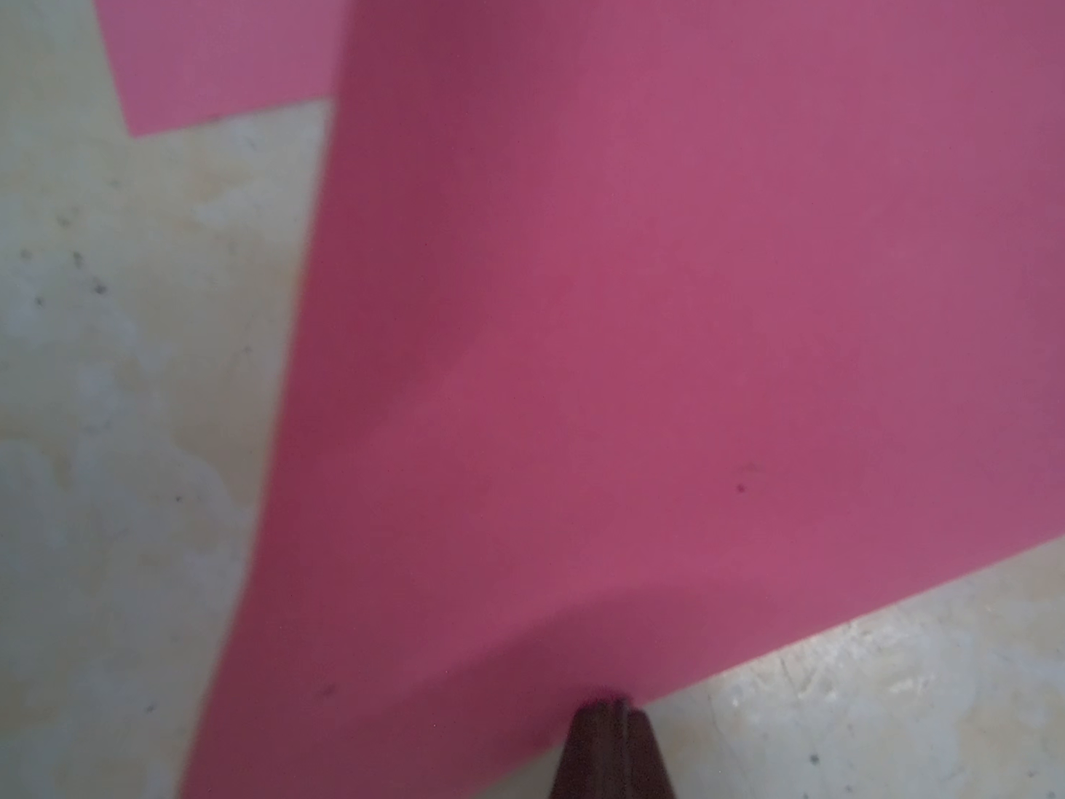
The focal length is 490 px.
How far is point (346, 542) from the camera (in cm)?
8.7
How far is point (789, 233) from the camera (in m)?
0.09
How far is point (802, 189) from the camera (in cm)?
9.3
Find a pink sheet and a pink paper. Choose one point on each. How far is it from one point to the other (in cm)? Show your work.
Pink sheet: pixel (790, 290), depth ≈ 9.3 cm
Pink paper: pixel (212, 48), depth ≈ 8.6 cm
Offset in the image plane ≈ 11.2 cm
Depth offset = 9.3 - 8.6 = 0.7 cm
Distance = √(offset in the image plane² + depth offset²) = √(11.2² + 0.7²) = 11.2 cm
